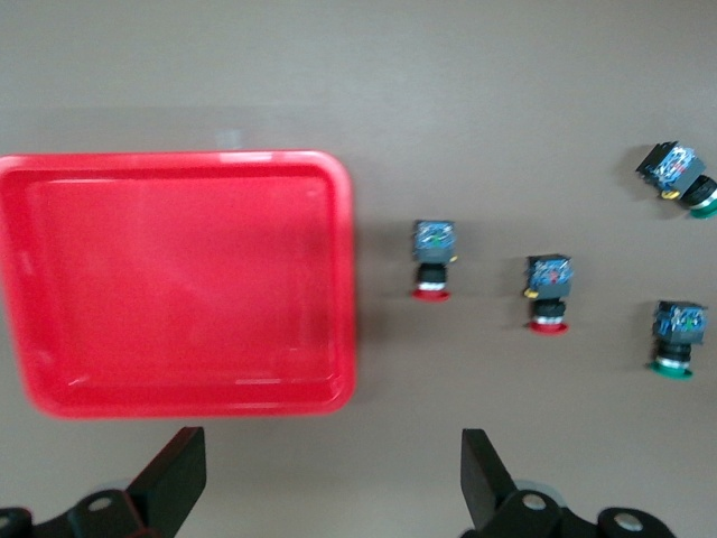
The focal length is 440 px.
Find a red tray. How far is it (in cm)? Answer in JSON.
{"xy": [180, 283], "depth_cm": 43.5}
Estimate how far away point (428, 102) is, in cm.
40.2
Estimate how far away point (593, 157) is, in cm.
41.9
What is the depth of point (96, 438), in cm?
47.6
